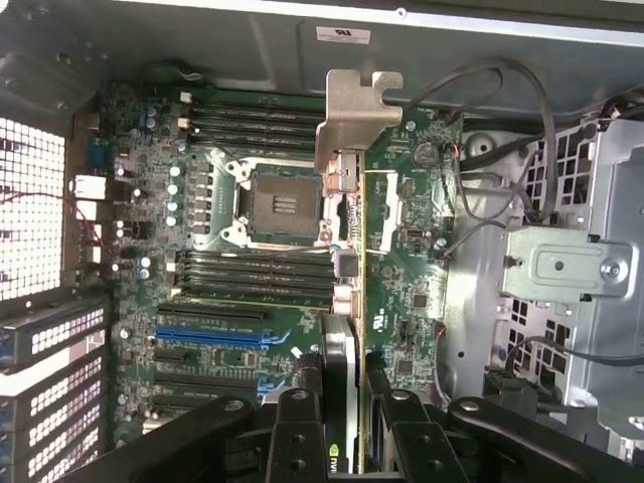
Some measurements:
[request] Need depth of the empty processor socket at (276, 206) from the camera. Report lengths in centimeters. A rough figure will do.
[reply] about 33 cm
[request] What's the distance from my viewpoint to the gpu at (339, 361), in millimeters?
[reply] about 137 mm
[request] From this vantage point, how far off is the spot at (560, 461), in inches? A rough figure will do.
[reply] about 3 in
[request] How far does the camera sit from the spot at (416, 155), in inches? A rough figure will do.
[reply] about 13 in
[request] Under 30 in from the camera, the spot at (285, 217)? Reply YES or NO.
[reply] YES
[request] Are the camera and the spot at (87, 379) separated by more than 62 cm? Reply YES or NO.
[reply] NO
